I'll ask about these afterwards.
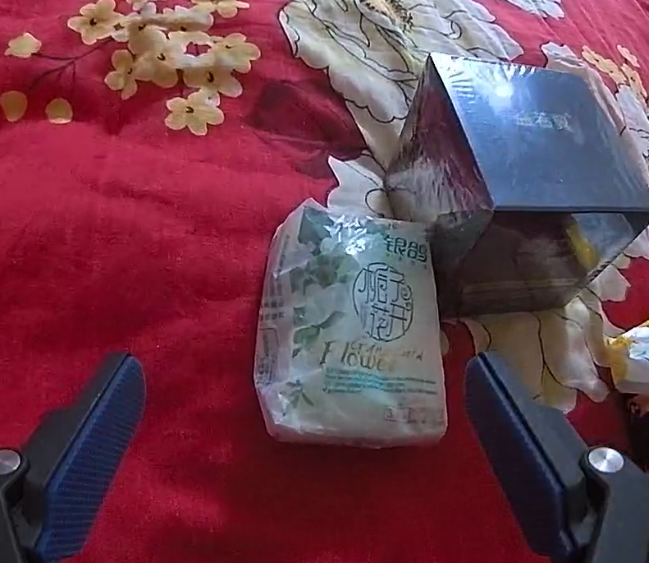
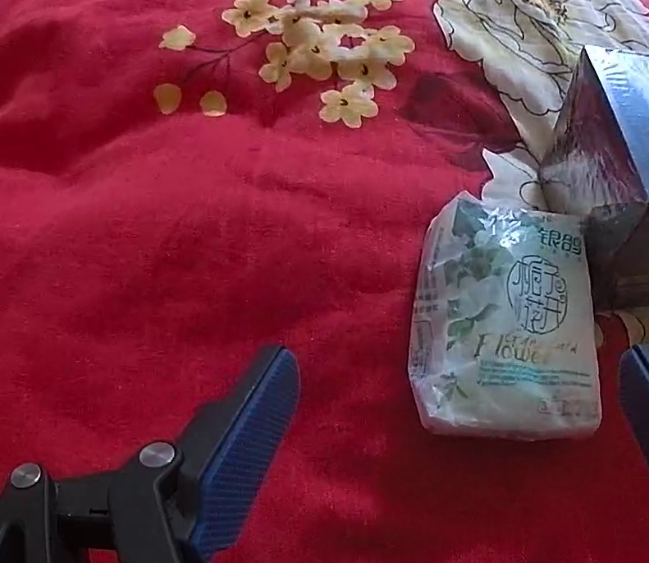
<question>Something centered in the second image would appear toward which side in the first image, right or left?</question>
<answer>left</answer>
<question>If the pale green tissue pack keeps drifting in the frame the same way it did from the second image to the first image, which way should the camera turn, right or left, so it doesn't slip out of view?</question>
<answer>left</answer>
